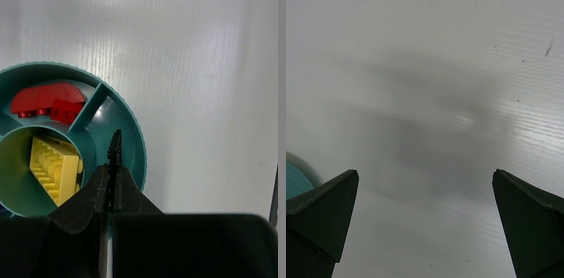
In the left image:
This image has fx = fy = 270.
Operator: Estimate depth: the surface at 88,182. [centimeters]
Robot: 11.4 centimeters
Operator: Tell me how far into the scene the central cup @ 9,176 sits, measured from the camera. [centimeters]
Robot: 18.5 centimeters
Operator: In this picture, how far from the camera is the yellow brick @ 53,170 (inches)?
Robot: 6.9 inches
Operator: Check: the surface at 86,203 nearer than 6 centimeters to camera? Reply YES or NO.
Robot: NO
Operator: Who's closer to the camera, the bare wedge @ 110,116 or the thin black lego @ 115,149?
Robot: The thin black lego
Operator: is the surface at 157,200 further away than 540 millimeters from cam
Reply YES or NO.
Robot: NO
